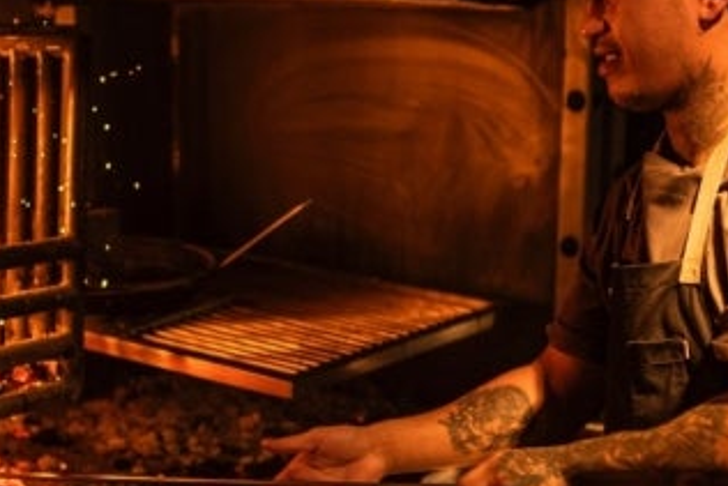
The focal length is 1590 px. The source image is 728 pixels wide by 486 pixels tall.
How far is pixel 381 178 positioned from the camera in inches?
199

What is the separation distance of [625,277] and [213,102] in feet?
7.16

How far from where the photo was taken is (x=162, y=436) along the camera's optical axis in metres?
4.28

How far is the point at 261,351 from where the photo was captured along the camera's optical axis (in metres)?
4.12

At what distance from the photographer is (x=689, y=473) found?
3.17 meters

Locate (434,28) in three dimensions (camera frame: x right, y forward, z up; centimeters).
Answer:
(21, 488, 64)

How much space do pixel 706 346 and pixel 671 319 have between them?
9 cm

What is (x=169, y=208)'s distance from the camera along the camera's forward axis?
5.36m

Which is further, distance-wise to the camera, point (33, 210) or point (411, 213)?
point (411, 213)

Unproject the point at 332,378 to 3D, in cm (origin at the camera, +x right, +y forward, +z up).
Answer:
(-8, 395, -34)

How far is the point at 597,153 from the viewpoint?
4.61 m

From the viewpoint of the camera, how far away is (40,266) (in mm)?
3865

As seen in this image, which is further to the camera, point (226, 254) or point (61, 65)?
point (226, 254)

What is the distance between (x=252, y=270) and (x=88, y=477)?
6.47 feet

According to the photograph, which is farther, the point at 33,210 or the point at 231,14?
the point at 231,14

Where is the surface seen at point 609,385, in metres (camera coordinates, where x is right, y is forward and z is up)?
(0.55, 3.59, -0.32)

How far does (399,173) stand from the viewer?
502cm

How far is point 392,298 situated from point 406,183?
378mm

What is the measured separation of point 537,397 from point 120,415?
3.95 ft

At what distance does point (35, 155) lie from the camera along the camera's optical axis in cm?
386

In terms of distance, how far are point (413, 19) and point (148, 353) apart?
145 cm
